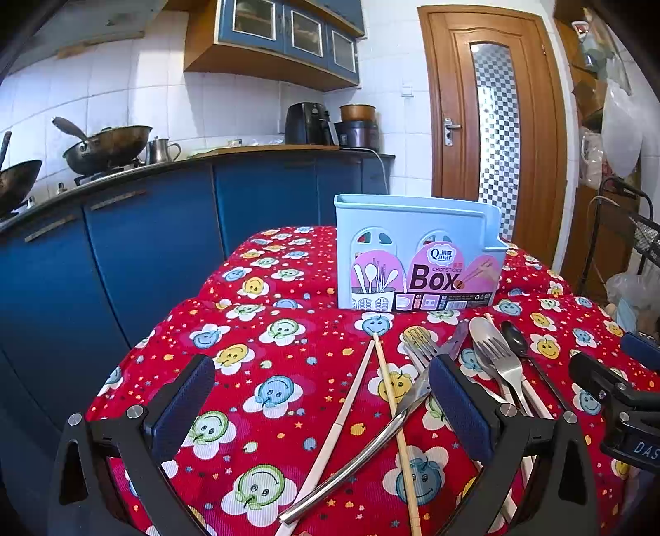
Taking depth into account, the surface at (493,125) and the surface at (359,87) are 92.9 cm apart.
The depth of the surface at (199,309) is 26.8 cm.
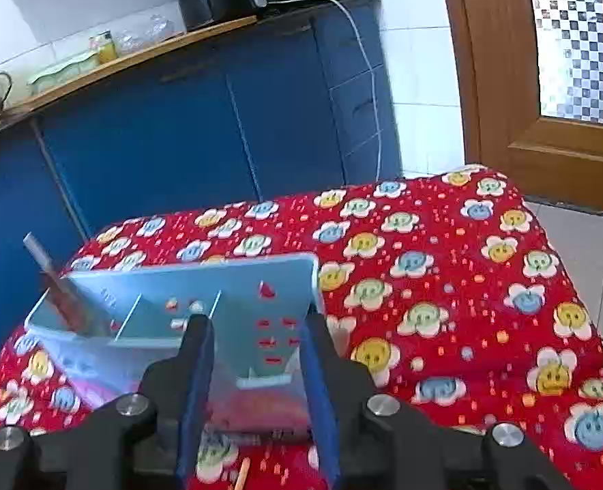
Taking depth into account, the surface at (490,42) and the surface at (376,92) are 47.5 cm apart.
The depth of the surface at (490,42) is 118.6 cm.
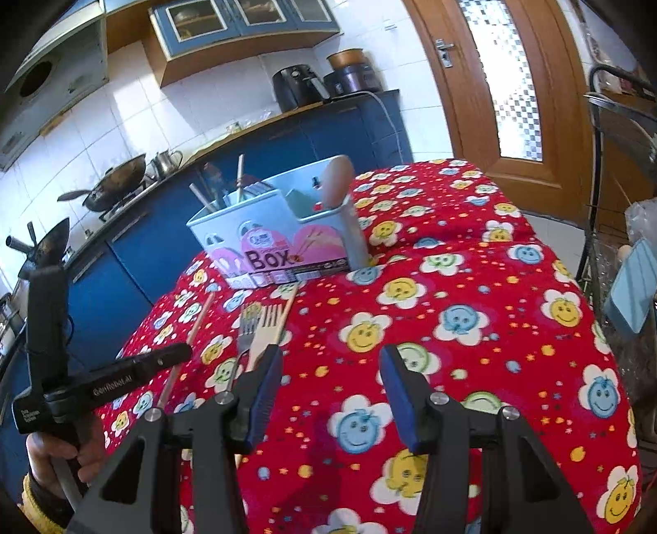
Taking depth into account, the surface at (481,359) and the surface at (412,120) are 160.2 cm apart.
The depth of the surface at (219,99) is 109.2 cm.
